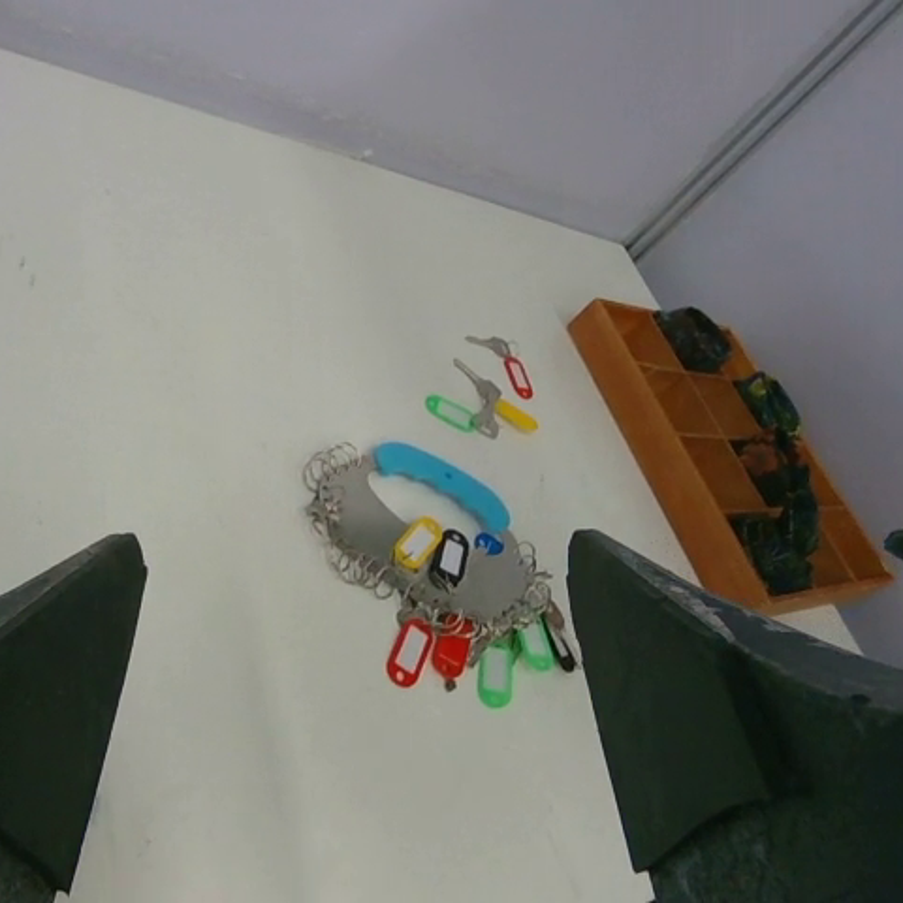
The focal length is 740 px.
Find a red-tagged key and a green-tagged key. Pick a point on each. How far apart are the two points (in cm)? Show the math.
Red-tagged key: at (412, 648), depth ~ 46.4 cm
Green-tagged key: at (495, 676), depth ~ 48.3 cm
Difference across the image ~ 6.1 cm
Depth difference = 48.3 - 46.4 = 1.9 cm
Distance = sqrt(difference across the image**2 + depth difference**2) = sqrt(6.1**2 + 1.9**2) = 6.4 cm
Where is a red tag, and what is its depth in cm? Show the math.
Pixel: (450, 657)
Edges: (446, 678), (456, 626)
Span in pixels = sqrt((456 - 446)**2 + (678 - 626)**2) = 53 px
Real span ~ 3.4 cm
Depth = focal length * real span / span in pixels = 740 * 3.4 / 53 = 47.5 cm
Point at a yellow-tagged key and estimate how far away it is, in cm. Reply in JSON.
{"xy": [412, 550], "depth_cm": 49.6}
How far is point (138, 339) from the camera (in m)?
0.491
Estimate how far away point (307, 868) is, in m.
0.363
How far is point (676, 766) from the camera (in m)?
0.097
